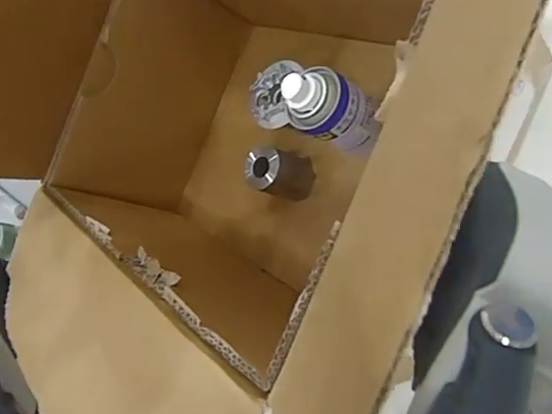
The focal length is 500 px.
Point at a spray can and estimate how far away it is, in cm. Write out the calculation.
Location: (331, 108)
Edge pixels: (315, 137), (344, 77)
Apparent size = √((344 - 315)² + (137 - 77)²) = 67 px
True size ≈ 4.4 cm
Distance from the camera = focal length × true size / apparent size = 500 × 4.4 / 67 = 32.8 cm
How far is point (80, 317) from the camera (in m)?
0.335
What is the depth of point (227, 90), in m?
0.527
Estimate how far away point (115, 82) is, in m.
0.447
